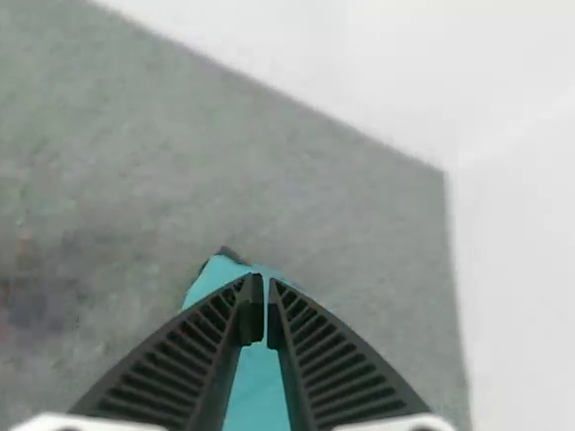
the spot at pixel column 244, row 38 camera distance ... 50.9 centimetres
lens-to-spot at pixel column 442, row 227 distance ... 65.0 centimetres
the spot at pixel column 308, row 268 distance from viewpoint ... 49.2 centimetres
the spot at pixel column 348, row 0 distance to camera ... 45.5 centimetres
